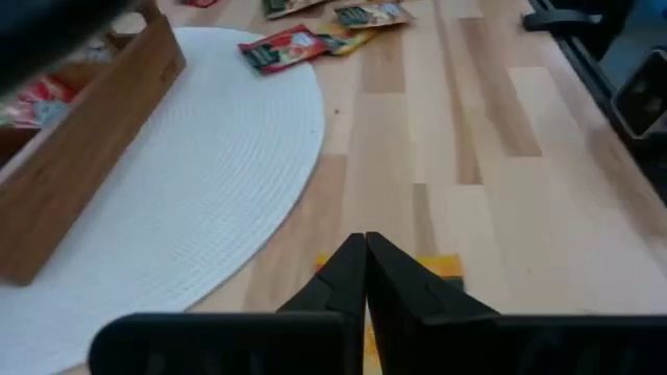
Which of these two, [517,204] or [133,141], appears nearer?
[517,204]

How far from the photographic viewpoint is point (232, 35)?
14.79 inches

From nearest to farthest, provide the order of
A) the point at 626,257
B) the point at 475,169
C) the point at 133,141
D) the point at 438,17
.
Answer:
1. the point at 626,257
2. the point at 475,169
3. the point at 133,141
4. the point at 438,17

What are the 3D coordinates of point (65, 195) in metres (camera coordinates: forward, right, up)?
(0.216, -0.175, -0.003)

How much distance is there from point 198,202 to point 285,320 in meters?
0.22

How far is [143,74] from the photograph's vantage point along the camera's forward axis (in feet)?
0.93

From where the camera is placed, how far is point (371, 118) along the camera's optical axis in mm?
273

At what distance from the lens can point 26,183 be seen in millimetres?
192

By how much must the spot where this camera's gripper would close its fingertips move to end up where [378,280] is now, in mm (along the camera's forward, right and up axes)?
(-27, 0, -3)

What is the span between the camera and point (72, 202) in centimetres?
22.1

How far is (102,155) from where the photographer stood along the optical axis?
245 millimetres

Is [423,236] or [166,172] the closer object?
[423,236]

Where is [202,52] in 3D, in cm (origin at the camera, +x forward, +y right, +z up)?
(35.5, -14.1, 14.6)

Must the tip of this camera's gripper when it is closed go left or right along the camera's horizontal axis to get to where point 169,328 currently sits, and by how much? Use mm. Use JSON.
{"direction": "left", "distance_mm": 27}

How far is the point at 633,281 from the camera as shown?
0.602ft

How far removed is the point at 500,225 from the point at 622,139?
12.1 centimetres

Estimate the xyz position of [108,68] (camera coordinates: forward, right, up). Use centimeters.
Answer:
(24.9, -17.0, 9.2)

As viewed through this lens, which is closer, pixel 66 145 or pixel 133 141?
pixel 66 145

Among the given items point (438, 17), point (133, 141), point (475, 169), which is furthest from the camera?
point (438, 17)

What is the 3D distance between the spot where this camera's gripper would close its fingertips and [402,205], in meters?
0.12

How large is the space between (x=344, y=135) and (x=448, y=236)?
110 millimetres

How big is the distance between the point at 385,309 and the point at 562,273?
16.1 cm

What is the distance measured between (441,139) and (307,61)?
156mm

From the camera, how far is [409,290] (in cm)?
6.8

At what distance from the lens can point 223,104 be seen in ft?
0.97

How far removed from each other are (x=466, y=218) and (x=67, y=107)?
0.27 m

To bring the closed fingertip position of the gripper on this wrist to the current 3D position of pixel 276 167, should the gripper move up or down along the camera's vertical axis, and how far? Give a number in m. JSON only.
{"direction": "up", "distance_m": 0.036}
